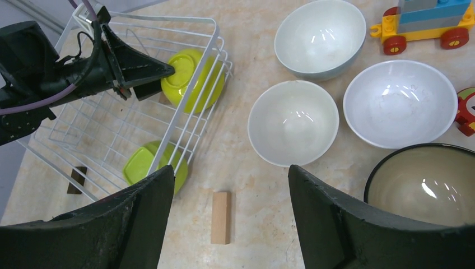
To move the toy onto the spot of the wood block at (222, 197) by the shortest path, which way does it go in the image, left or right?
=> left
If the gripper moved left, as seen from its wrist camera, would that carry it toward the toy?
=> no
Would panning the wrist camera slightly left bring the beige bowl at (421, 181) nearer the image centre?
=> no
